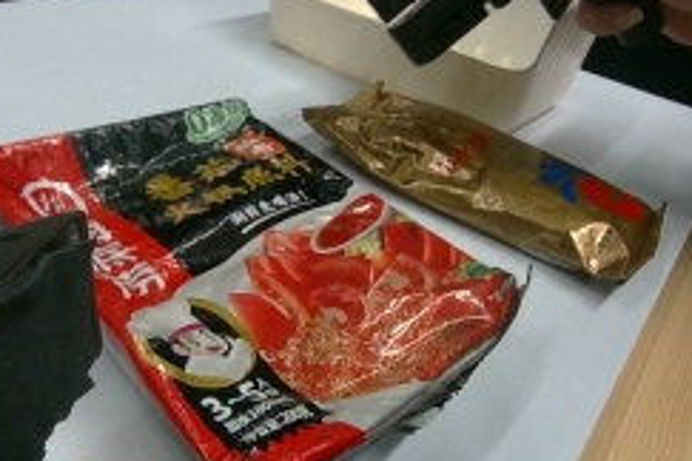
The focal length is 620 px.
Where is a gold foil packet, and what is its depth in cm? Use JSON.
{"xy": [476, 175], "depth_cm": 32.9}
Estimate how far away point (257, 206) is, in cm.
26.6
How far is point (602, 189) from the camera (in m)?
0.320
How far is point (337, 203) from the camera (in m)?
0.280
